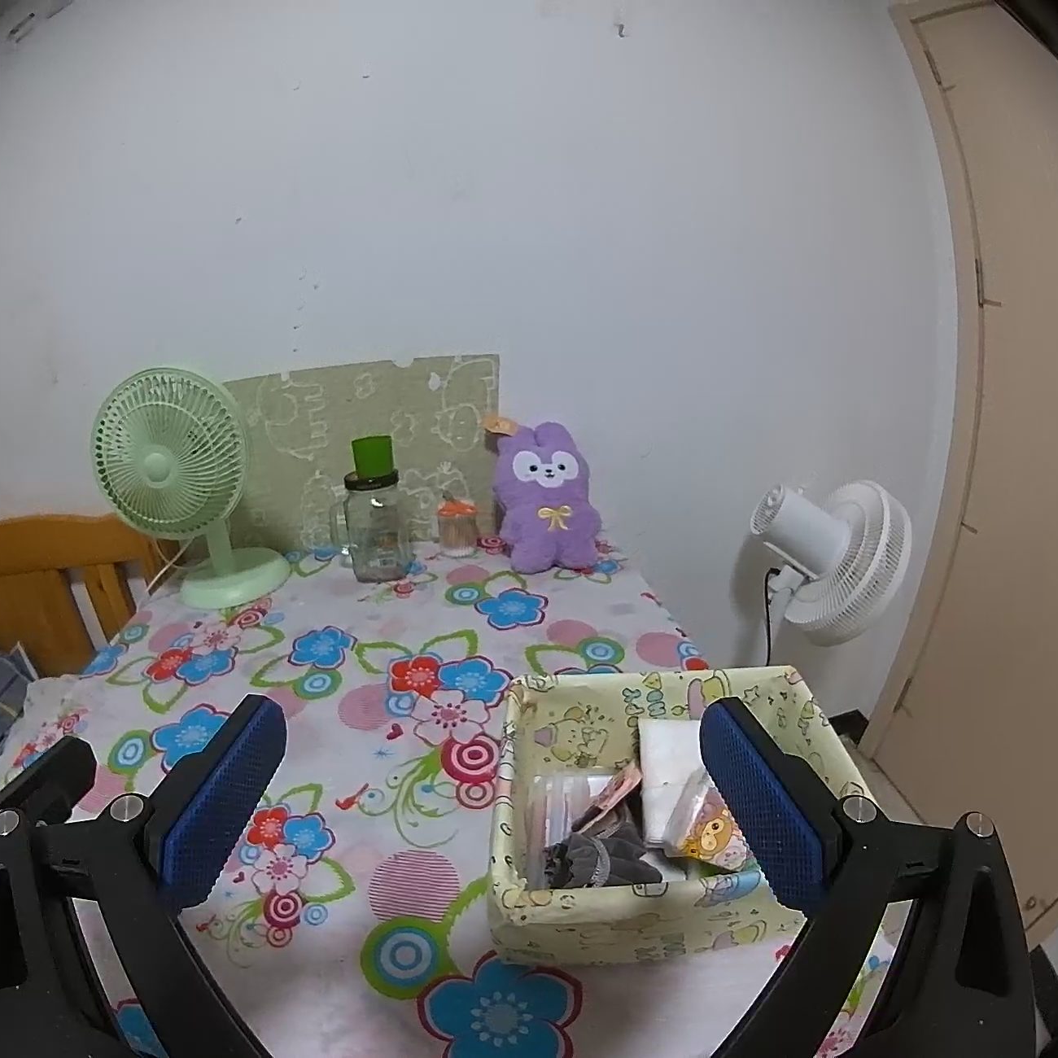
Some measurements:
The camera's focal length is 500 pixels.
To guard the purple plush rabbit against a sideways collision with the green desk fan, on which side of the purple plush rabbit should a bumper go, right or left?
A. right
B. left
B

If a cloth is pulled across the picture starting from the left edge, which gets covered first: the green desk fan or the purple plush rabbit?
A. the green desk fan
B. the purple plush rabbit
A

